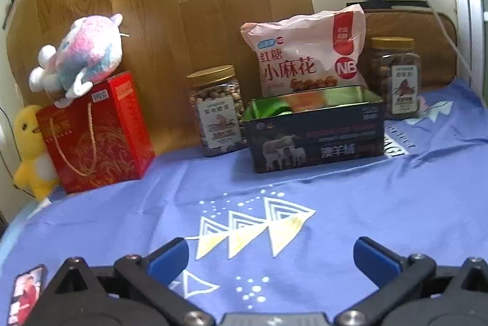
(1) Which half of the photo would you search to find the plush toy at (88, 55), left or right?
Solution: Left
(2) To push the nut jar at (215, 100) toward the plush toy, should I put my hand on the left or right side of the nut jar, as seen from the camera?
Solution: Right
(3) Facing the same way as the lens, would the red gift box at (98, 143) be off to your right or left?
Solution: Left
